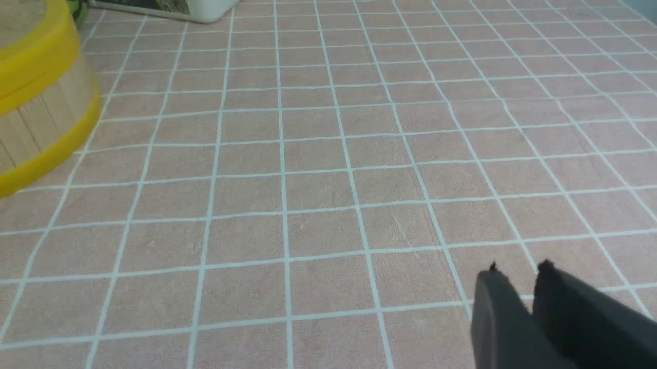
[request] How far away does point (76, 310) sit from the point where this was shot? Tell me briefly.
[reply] It's 25.1 cm away.
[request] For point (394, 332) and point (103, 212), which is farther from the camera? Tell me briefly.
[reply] That would be point (103, 212).
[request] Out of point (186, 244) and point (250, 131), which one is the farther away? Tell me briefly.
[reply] Point (250, 131) is further.
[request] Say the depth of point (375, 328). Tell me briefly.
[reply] 24.6 cm, roughly.
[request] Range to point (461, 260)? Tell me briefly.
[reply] 28.0 cm from the camera.
